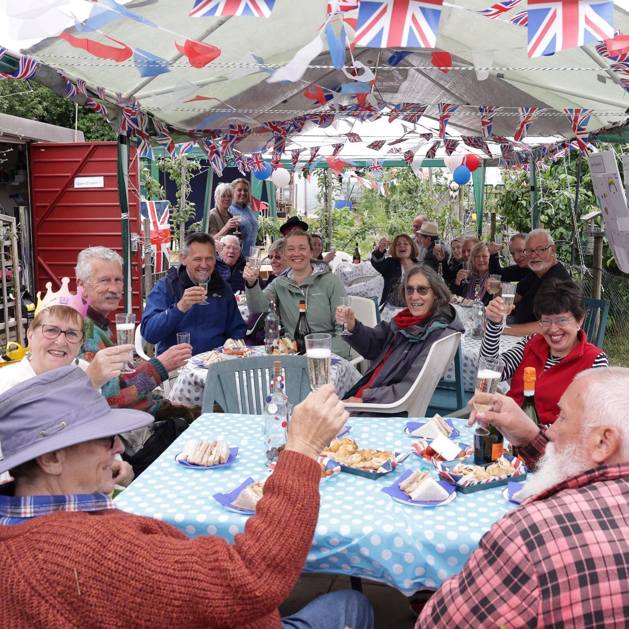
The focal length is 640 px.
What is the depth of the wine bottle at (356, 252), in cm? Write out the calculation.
Endpoints: (356, 242), (356, 264)
True size ≈ 34.9 cm
Size in the image = 264 − 242 = 22 px
Depth = focal length × true size ÷ size in the image = 640 × 34.9 ÷ 22 = 1015.3 cm
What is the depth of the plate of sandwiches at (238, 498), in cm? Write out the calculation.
Endpoints: (213, 496), (261, 496)
True size ≈ 15.1 cm
Size in the image = 261 − 213 = 48 px
Depth = focal length × true size ÷ size in the image = 640 × 15.1 ÷ 48 = 201.3 cm
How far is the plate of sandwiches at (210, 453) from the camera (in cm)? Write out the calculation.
Endpoints: (175, 456), (237, 456)
True size ≈ 22.7 cm
Size in the image = 237 − 175 = 62 px
Depth = focal length × true size ÷ size in the image = 640 × 22.7 ÷ 62 = 234.3 cm
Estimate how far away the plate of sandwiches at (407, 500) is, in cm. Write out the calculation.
Endpoints: (382, 489), (456, 496)
True size ≈ 23.4 cm
Size in the image = √((456 − 382)² + (496 − 489)²) = 74 px
Depth = focal length × true size ÷ size in the image = 640 × 23.4 ÷ 74 = 202.4 cm
